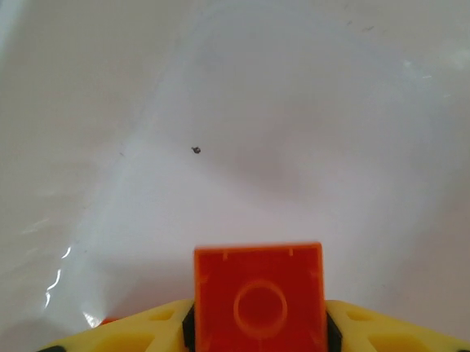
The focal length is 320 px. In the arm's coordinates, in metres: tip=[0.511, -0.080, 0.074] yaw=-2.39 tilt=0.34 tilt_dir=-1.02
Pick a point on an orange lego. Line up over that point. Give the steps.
Orange lego: at (259, 305)
Going straight down, the gripper lands at: (259, 314)
Offset right in the image ≈ 0.000 m
Offset up in the image ≈ 0.010 m
Image right, in the arm's axes = (cos(yaw), sin(yaw)) = (cos(-2.39), sin(-2.39)) = (-0.731, -0.683)
Image up, in the arm's axes = (-sin(yaw), cos(yaw)) = (0.683, -0.731)
Move = offset right × image right + offset up × image up = 0.000 × (-0.731, -0.683) + 0.010 × (0.683, -0.731) = (0.007, -0.007) m
New position = tip + move = (0.511, -0.080) + (0.007, -0.007) = (0.518, -0.087) m
Length of the move = √(0.007² + (-0.007)²) = 0.010 m
Lined up before the move (within 0.02 m)? 0.010 < 0.02, so yes
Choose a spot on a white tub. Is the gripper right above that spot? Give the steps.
White tub: at (268, 122)
Going straight down, the gripper lands at: (259, 314)
Offset right in the image ≈ 0.008 m
Offset up in the image ≈ 0.061 m
Image right, in the arm's axes = (cos(yaw), sin(yaw)) = (cos(-2.39), sin(-2.39)) = (-0.731, -0.683)
Image up, in the arm's axes = (-sin(yaw), cos(yaw)) = (0.683, -0.731)
Move = offset right × image right + offset up × image up = 0.008 × (-0.731, -0.683) + 0.061 × (0.683, -0.731) = (0.036, -0.050) m
New position = tip + move = (0.511, -0.080) + (0.036, -0.050) = (0.547, -0.130) m
Length of the move = √(0.036² + (-0.050)²) = 0.062 m
Lined up (within 0.02 m)? 0.062 ≥ 0.02, so no
